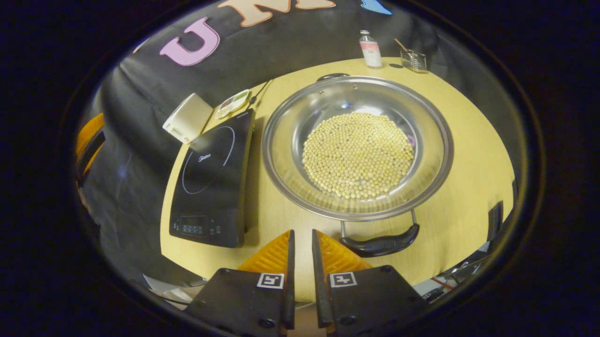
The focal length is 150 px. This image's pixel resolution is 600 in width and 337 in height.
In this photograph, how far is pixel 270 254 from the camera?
0.320 feet

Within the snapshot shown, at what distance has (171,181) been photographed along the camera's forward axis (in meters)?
0.472

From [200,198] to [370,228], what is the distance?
0.318 meters

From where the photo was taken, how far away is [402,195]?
0.541 ft

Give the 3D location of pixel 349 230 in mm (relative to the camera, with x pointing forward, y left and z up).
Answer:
(198, -73, -97)

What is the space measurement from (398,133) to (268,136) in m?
0.232

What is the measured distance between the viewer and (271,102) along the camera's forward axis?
43.0 centimetres

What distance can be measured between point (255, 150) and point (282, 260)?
11.78 inches

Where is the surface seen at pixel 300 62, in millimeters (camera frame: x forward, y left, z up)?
(459, -2, 507)

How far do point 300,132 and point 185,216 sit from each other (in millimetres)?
331

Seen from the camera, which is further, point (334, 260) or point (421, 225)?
point (421, 225)

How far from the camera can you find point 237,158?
0.273 m

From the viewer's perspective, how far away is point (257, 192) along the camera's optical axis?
0.289 meters

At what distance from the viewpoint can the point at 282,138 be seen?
0.254 meters

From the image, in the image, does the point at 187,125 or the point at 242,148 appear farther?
the point at 187,125

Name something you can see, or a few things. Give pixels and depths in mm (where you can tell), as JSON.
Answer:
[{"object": "wooden table", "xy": [473, 154]}, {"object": "black induction cooktop", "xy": [211, 182], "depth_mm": 267}, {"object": "steel pot", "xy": [358, 150], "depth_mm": 244}]

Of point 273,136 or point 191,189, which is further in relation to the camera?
point 191,189

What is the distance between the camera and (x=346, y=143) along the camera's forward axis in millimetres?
259
